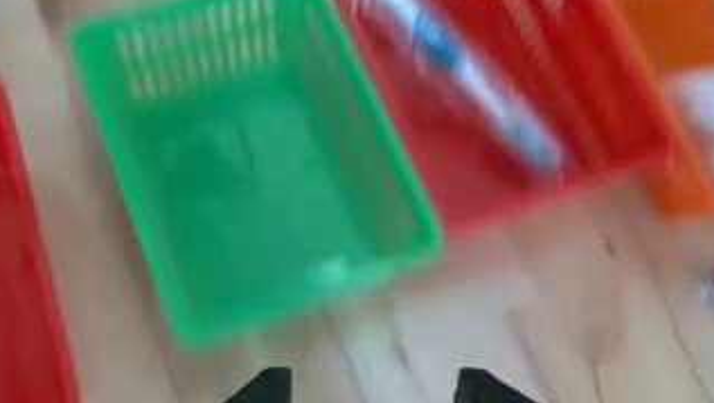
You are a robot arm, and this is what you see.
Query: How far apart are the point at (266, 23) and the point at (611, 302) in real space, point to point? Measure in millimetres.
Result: Estimated: 212 millimetres.
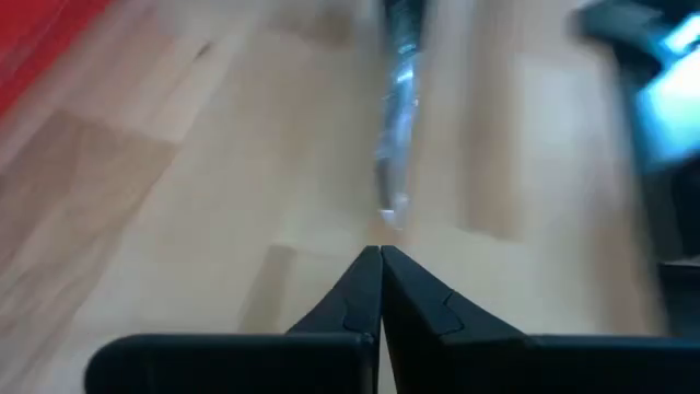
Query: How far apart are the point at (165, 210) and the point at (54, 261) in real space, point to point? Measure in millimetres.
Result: Estimated: 33 millimetres.
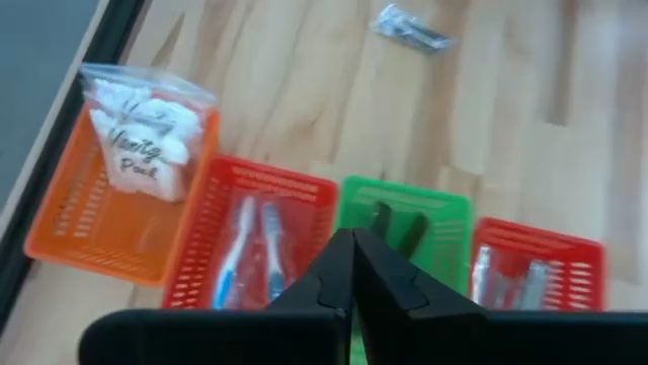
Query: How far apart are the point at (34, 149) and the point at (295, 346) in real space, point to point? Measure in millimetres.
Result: Estimated: 396 millimetres.
